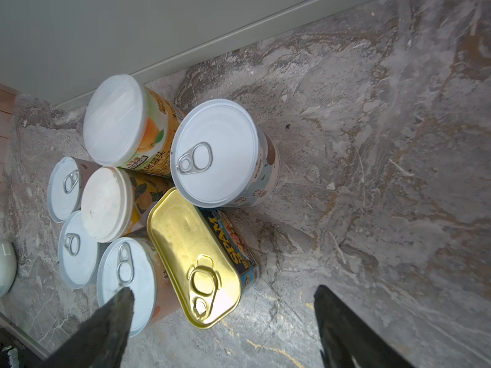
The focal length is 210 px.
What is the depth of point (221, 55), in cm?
23.2
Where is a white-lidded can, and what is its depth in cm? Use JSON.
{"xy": [225, 156], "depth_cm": 14.6}
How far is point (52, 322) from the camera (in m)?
0.333
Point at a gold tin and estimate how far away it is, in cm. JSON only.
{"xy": [208, 261], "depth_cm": 15.6}
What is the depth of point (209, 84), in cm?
23.6
